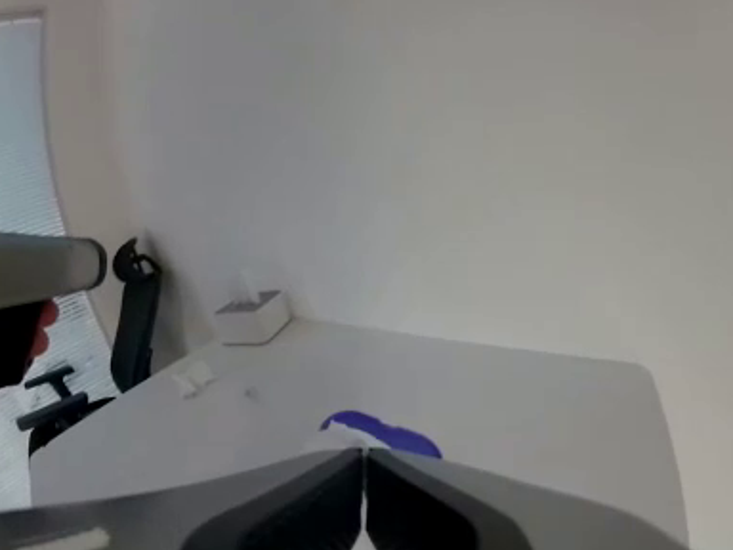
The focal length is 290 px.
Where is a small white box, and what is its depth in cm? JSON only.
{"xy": [252, 314], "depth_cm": 52.7}
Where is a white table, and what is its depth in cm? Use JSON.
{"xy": [554, 421], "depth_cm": 27.0}
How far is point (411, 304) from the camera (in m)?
0.458
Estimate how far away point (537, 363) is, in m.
0.353
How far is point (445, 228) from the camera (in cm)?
37.3
